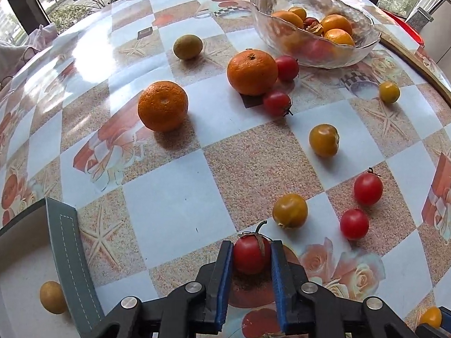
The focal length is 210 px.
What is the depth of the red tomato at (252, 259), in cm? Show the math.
Actual size ≈ 2.4 cm
Edge pixels: (252, 232), (252, 275)
Size in the image = 275 − 232 = 43 px
Depth = focal length × actual size / size in the image = 210 × 2.4 / 43 = 11.7 cm
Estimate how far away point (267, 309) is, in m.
0.120
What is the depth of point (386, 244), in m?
0.134
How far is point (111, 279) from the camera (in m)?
0.118
